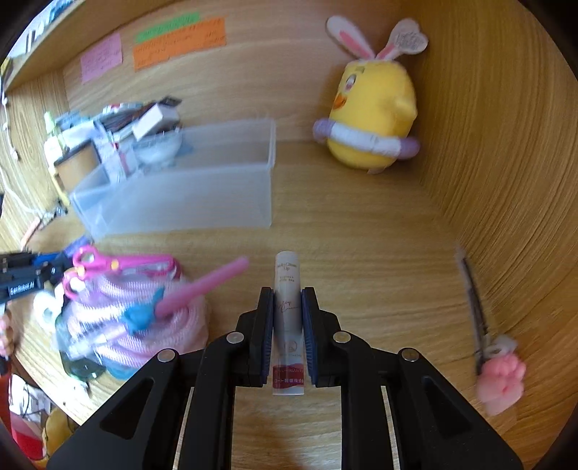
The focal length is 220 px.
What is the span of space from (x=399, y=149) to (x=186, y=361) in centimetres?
28.2

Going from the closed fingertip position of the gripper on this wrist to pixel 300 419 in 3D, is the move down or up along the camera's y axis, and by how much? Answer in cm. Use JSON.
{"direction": "down", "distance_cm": 7.4}

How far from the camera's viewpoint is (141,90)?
0.323 m

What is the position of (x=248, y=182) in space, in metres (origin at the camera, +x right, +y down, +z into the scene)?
(-0.032, -0.051, 0.190)

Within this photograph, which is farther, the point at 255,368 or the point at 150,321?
the point at 150,321

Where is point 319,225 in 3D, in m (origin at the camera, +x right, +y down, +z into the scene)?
(0.036, -0.015, 0.233)

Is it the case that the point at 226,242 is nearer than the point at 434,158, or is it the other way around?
the point at 226,242

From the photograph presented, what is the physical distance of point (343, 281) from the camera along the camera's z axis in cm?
18.1

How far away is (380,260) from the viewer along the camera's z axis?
19.4 cm

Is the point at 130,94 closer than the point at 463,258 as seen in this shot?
No

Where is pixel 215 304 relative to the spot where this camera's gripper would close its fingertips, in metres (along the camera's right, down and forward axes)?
(-0.057, 0.016, 0.039)

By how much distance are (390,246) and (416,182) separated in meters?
0.165

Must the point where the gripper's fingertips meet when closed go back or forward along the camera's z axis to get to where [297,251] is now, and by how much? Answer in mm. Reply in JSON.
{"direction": "forward", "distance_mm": 79}

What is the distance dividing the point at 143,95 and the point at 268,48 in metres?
0.280

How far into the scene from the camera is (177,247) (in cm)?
21.7

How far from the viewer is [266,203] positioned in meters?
0.208

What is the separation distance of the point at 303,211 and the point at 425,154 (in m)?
0.212

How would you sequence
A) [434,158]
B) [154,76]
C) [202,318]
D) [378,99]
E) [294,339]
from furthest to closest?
[154,76] → [434,158] → [378,99] → [202,318] → [294,339]

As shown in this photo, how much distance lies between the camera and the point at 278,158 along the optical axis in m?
0.357

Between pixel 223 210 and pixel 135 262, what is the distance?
0.100 meters

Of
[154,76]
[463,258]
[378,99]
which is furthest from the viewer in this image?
[154,76]

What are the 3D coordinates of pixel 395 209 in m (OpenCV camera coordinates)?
(0.136, -0.037, 0.250)

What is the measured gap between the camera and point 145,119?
31.0 cm

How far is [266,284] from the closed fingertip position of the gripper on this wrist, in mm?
56

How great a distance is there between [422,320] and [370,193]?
0.180m

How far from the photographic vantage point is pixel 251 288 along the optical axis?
0.589 ft

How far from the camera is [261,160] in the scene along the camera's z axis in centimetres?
33.1
